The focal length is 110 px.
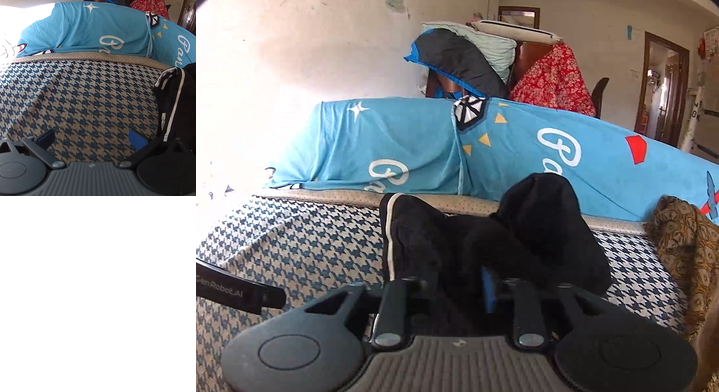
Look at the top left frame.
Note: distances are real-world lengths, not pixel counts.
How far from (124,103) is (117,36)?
0.21 m

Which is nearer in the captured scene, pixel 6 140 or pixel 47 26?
pixel 6 140

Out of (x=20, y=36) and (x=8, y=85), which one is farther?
(x=20, y=36)

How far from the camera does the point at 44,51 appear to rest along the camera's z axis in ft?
1.00

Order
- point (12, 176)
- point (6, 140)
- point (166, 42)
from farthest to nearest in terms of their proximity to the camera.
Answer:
point (166, 42), point (6, 140), point (12, 176)

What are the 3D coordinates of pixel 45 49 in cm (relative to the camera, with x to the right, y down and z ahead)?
(-16.3, -15.5, 31.1)

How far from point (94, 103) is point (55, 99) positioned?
0.08 m

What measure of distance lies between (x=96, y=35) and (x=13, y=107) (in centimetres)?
29.9

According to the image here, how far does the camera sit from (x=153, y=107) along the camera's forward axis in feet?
0.80

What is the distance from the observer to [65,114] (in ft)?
0.70

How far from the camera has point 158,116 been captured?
0.737 ft

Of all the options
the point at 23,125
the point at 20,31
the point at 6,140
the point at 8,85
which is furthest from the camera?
the point at 20,31

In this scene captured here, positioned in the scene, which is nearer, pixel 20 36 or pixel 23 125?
pixel 23 125

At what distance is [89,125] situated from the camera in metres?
0.20

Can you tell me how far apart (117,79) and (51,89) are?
0.16 m

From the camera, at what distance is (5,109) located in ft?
0.64

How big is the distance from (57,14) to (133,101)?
0.33 metres

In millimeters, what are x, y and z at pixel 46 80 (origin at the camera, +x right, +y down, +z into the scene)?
(-122, -43, 251)

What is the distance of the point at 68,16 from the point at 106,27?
0.12m

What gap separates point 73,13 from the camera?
0.862 ft

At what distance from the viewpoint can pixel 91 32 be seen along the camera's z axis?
0.994 ft

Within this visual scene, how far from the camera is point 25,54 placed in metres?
0.31

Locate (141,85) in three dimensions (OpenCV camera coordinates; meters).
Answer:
(0.113, -0.033, 0.280)
